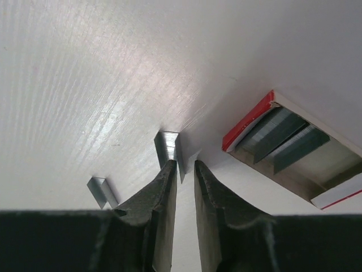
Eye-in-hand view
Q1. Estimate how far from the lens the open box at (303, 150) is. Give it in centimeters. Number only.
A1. 11.5

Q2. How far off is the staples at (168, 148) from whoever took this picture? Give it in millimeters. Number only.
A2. 146

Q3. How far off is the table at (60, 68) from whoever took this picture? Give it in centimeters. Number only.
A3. 12.8

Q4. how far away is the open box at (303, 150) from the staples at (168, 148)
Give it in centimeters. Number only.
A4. 7.4

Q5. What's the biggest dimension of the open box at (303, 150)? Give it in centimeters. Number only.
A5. 6.9

